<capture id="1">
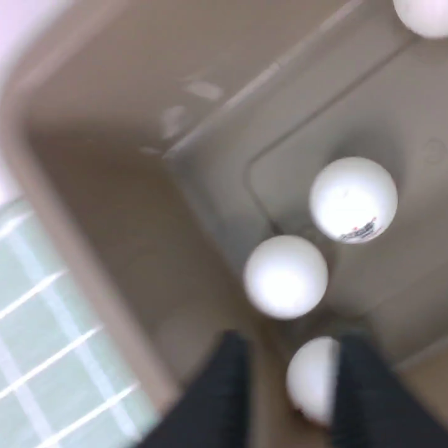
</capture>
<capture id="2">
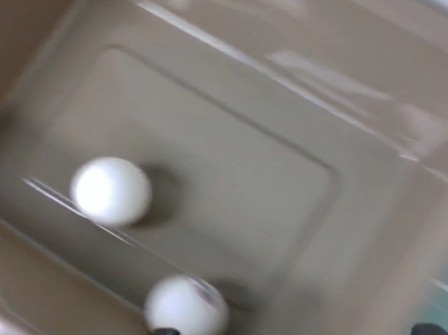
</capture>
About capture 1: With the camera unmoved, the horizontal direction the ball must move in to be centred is left.
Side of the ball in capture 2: left.
